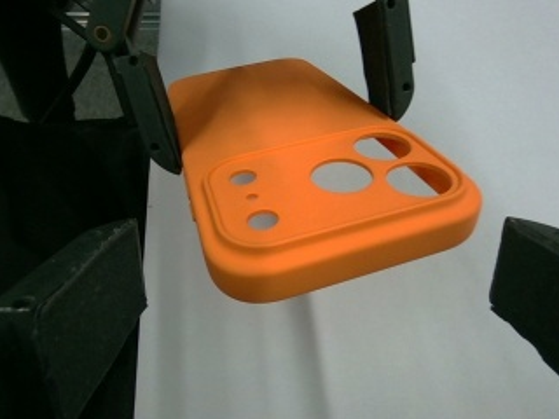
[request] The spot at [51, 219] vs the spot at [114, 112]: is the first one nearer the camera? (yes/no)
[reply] yes
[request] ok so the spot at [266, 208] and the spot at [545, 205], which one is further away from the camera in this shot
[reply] the spot at [545, 205]
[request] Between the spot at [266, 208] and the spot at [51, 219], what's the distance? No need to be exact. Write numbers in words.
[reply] two hundred twenty-six millimetres
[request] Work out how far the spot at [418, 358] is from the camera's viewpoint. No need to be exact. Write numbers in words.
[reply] one hundred ninety-one millimetres
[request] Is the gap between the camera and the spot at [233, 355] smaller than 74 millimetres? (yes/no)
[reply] no
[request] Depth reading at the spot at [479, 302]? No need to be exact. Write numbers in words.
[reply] two hundred eight millimetres
